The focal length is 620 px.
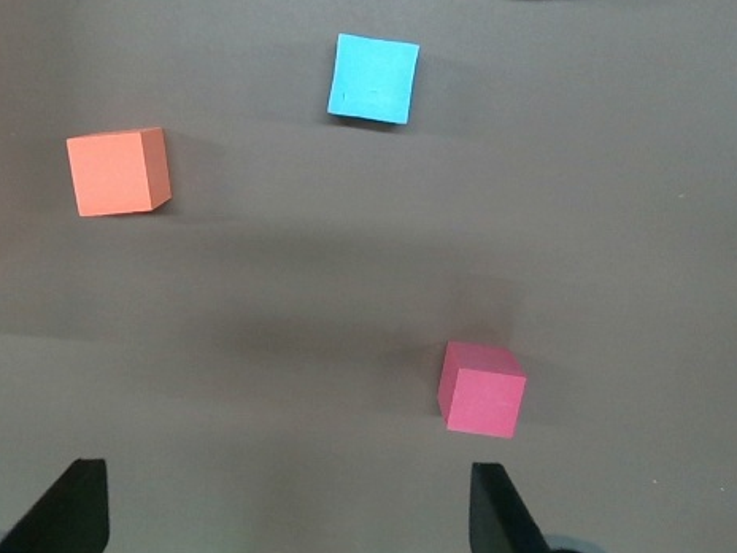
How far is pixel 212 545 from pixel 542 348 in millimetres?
390

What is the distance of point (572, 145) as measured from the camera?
1.751ft

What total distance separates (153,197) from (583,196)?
366 mm

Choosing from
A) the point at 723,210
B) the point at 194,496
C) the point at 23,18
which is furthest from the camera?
the point at 194,496

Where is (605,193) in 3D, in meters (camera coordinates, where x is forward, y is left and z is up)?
(0.547, -0.207, 0.074)

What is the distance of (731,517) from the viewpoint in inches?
25.54

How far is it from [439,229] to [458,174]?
5.2 centimetres

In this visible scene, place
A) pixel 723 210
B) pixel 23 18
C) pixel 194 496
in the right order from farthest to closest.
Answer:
1. pixel 194 496
2. pixel 723 210
3. pixel 23 18

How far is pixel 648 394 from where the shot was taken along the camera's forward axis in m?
0.61

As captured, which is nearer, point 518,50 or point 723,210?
point 518,50

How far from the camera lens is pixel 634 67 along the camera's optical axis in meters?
0.52

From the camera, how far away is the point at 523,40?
1.663 feet

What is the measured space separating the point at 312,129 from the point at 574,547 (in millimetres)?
495

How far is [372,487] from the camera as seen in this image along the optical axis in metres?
0.62

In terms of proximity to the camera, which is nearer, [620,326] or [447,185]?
[447,185]

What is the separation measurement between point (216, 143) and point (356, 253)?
156 mm

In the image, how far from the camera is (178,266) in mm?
551

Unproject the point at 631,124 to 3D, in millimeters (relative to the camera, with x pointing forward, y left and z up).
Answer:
(531, -224, 130)

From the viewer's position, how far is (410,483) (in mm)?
626

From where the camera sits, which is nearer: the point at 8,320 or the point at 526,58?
the point at 526,58

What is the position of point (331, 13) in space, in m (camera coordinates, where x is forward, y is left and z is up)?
(0.494, 0.031, 0.217)

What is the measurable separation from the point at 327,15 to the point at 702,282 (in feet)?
1.34

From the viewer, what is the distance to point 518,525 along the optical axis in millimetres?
124
